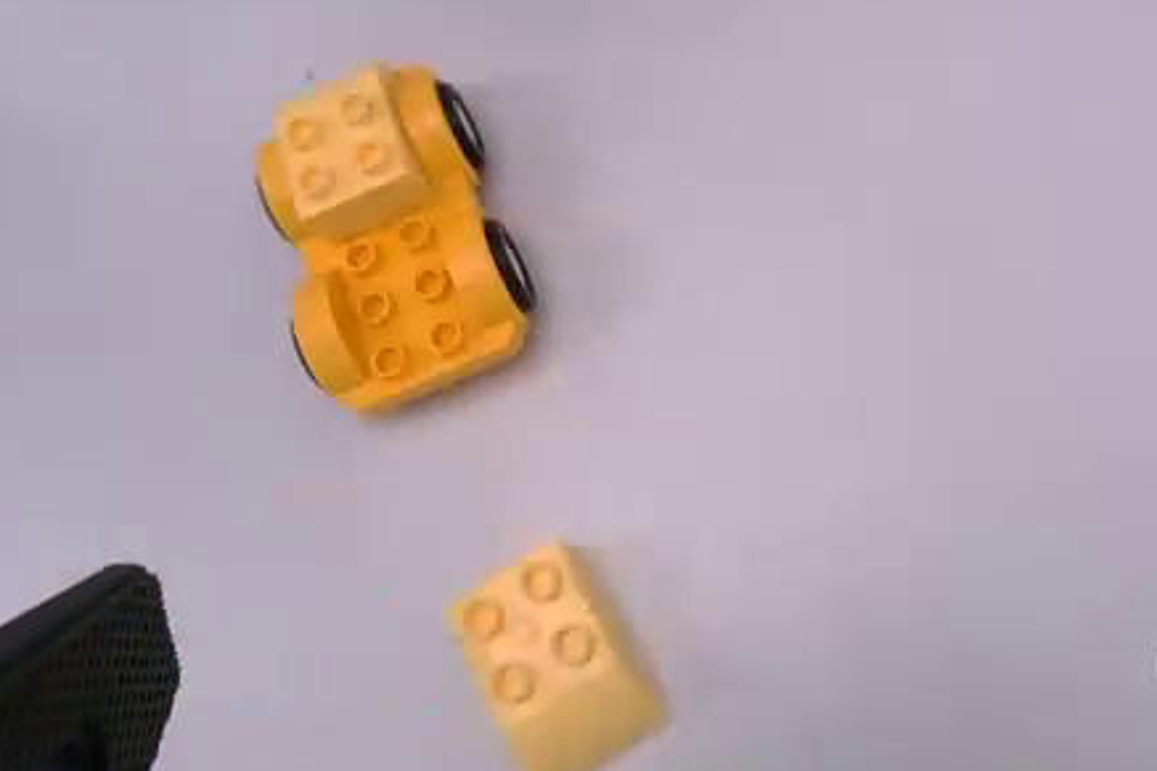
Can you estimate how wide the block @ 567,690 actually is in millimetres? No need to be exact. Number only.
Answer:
34
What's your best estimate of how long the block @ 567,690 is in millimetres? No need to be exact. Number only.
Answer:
49
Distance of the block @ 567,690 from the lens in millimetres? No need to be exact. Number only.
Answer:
231
